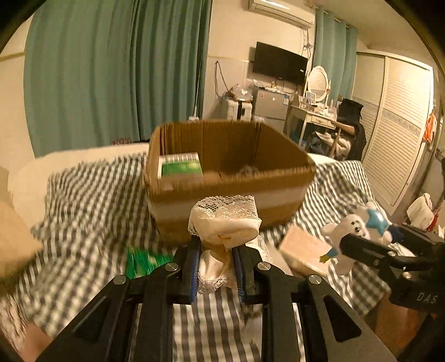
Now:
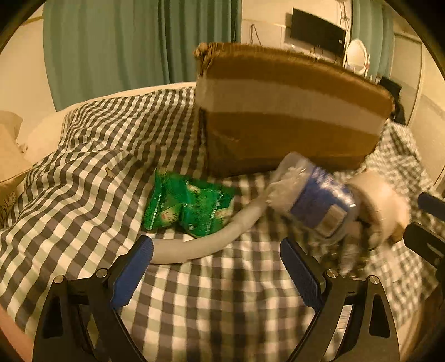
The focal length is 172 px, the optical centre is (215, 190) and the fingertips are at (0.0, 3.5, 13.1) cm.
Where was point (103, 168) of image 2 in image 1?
[96, 247]
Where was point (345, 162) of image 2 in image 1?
[273, 224]
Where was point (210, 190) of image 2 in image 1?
[163, 260]
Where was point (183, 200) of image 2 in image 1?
[147, 268]
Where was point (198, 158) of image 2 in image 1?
[155, 232]
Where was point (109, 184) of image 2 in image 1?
[102, 259]
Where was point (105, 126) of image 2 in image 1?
[86, 201]
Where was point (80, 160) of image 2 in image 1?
[78, 240]
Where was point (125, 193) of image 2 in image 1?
[112, 264]
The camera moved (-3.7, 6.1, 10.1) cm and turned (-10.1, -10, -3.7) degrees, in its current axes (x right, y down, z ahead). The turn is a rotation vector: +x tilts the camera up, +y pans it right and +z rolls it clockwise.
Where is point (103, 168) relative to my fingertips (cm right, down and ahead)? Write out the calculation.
Same point in image 1: (96, 247)
Lens distortion: too large to triangulate
Depth ≈ 15.1 cm
Right of the camera ≈ -11.8 cm
Down from the camera ≈ -2.3 cm
From the fingertips = (right, down, depth) - fingertips = (-11.8, -2.3, 15.1) - (0.0, 3.5, 13.1) = (-11.8, -5.8, 2.0) cm
Would the fingertips close on that exact spot? no
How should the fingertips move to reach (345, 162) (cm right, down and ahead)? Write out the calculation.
Same point in image 1: (273, 224)
Lens distortion: too large to triangulate
Depth ≈ 19.6 cm
Right of the camera ≈ 18.9 cm
Down from the camera ≈ -4.1 cm
From the fingertips = (right, down, depth) - fingertips = (18.9, -4.1, 19.6) - (0.0, 3.5, 13.1) = (18.9, -7.6, 6.5) cm
Would the fingertips close on that exact spot? no
